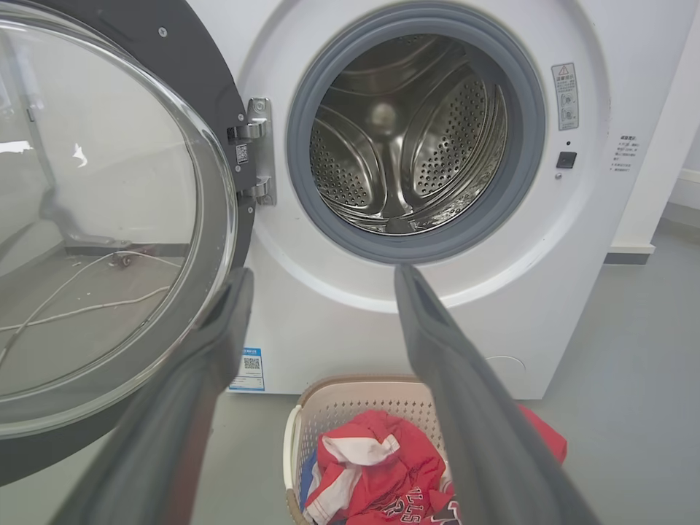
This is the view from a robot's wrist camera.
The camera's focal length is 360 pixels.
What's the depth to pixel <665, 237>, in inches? 57.1 inches
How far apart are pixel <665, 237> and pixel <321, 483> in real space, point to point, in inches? 66.8 inches
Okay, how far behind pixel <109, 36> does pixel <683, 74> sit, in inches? 26.8 inches
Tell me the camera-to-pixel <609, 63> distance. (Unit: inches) 16.0 inches
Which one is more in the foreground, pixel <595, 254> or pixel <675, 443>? pixel <595, 254>
